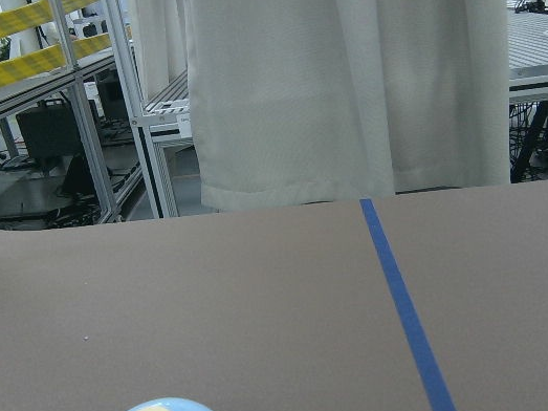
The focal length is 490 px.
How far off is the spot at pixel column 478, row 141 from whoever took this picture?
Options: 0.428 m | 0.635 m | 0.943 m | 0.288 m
0.943 m
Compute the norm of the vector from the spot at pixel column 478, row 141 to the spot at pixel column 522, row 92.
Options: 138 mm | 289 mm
138 mm
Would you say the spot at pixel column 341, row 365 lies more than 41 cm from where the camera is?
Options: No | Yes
No
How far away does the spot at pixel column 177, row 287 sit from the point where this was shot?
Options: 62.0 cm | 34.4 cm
34.4 cm
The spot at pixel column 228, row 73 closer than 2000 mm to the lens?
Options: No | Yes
Yes
